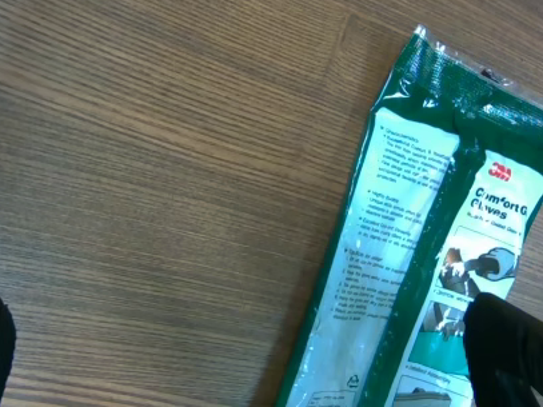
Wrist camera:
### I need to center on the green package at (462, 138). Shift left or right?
right

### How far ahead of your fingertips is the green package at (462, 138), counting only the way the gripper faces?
155 mm

